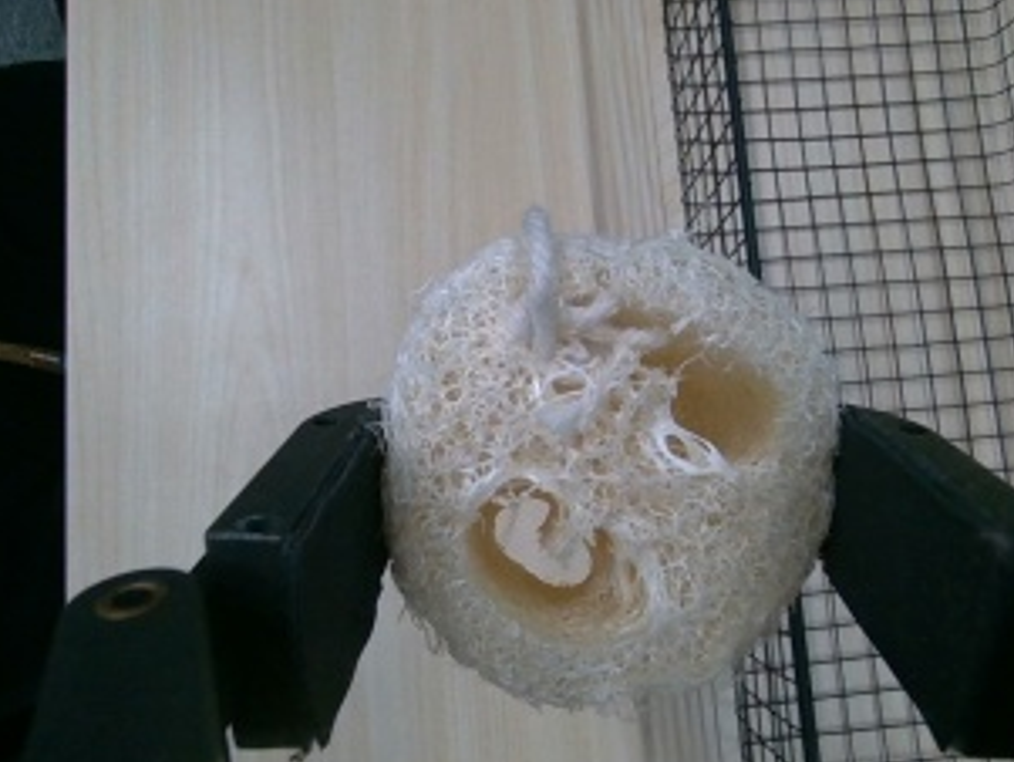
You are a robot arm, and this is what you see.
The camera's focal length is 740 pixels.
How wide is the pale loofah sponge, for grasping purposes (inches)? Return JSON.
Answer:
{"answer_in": 2.2}
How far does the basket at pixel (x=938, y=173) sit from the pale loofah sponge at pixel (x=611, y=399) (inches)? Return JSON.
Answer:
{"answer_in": 11.3}
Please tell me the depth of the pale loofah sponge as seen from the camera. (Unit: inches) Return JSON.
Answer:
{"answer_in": 3.4}
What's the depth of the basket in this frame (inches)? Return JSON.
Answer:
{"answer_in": 12.0}
